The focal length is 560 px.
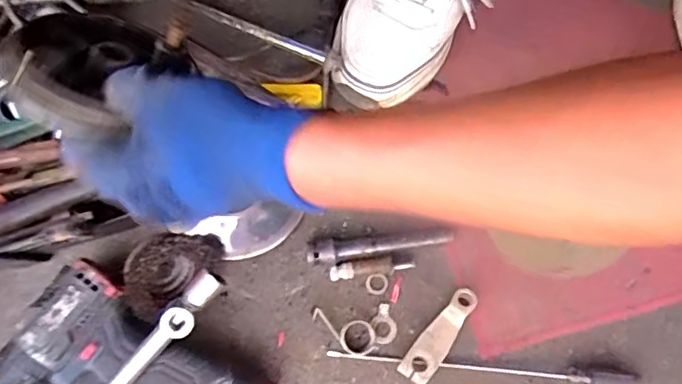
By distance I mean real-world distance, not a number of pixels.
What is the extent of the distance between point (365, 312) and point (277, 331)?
7.5 centimetres

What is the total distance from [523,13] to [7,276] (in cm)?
55.2

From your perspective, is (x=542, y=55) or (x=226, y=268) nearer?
(x=226, y=268)

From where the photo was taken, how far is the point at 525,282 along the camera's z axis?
481mm

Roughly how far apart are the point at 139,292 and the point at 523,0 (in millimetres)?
473

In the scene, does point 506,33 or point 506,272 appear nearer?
point 506,272

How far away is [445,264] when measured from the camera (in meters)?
0.48

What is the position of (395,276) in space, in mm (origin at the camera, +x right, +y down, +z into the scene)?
(46, 72, 480)

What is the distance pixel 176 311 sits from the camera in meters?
0.41

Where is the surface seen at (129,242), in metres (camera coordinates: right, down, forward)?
(-0.187, 0.045, 0.499)

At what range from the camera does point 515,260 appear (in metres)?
0.49

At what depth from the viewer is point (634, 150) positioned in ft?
0.69

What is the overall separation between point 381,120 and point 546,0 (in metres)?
0.42

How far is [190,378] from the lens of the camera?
0.41 meters

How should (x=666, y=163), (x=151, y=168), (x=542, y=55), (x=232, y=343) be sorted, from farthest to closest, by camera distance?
(x=542, y=55), (x=232, y=343), (x=151, y=168), (x=666, y=163)

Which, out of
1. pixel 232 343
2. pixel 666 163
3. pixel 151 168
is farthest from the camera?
pixel 232 343

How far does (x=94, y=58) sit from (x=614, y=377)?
44.1 cm

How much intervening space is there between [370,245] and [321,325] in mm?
78

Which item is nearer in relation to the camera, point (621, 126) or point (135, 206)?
point (621, 126)

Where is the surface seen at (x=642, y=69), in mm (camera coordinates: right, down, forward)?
(120, -48, 223)

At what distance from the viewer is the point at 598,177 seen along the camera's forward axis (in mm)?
218

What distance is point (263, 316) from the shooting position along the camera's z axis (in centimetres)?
47.5

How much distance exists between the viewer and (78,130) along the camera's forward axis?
1.004 ft
